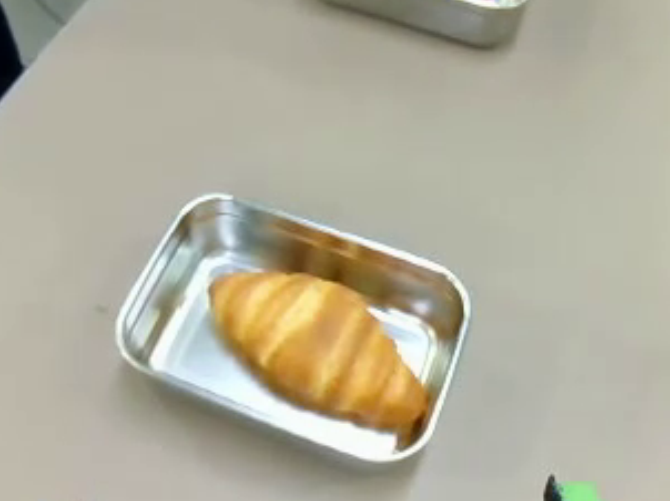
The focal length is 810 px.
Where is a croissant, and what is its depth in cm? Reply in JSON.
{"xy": [307, 333], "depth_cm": 46.0}
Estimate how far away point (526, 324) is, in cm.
51.6
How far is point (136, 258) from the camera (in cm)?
52.9
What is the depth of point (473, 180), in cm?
57.4
